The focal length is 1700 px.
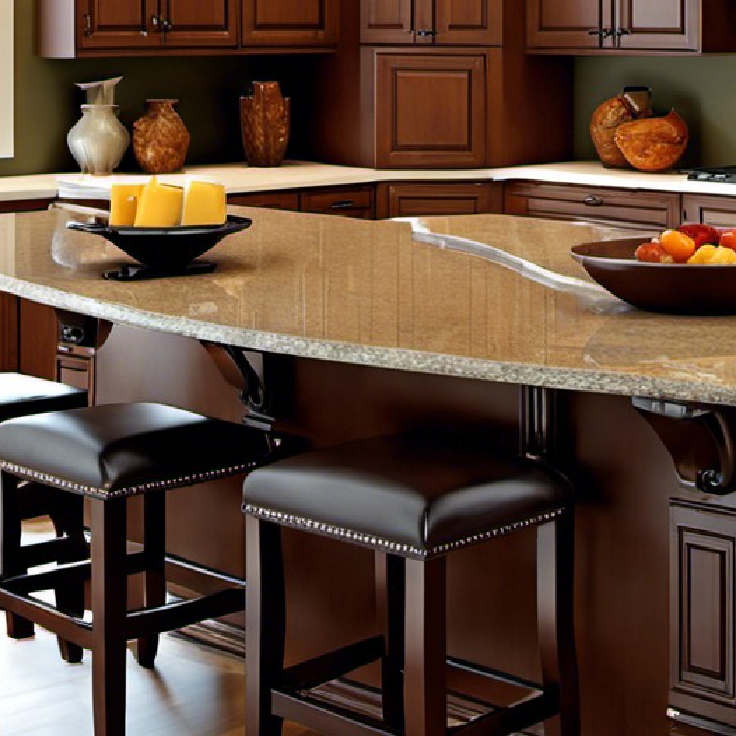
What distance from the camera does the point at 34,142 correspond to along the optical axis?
6.19 meters

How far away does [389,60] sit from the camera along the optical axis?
21.3 ft

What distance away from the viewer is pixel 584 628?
3.19 meters

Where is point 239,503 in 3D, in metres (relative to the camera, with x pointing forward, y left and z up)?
(3.98, 0.29, -0.31)

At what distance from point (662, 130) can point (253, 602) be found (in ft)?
12.4

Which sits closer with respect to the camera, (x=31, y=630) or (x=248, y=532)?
(x=248, y=532)

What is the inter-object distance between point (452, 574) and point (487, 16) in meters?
3.49

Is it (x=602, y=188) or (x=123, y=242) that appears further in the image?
(x=602, y=188)

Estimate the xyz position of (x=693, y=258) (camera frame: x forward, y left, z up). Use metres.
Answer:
(3.17, -0.61, 0.21)

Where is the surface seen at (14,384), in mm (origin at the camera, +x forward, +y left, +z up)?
(3947, 803, -34)

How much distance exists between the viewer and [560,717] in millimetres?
3044

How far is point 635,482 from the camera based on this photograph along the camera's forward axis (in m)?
3.06

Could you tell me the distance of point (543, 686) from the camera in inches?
120

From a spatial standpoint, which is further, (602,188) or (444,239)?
(602,188)

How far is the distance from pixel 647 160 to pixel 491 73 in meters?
0.69

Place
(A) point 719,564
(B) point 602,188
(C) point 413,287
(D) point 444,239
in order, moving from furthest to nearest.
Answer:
(B) point 602,188 → (D) point 444,239 → (C) point 413,287 → (A) point 719,564

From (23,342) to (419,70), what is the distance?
198cm

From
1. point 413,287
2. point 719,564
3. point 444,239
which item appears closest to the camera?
point 719,564

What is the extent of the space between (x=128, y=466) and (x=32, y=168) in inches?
124

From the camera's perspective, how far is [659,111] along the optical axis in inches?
261

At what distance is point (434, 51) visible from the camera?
21.2 feet

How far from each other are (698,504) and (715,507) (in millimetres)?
34

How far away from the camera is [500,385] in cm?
325
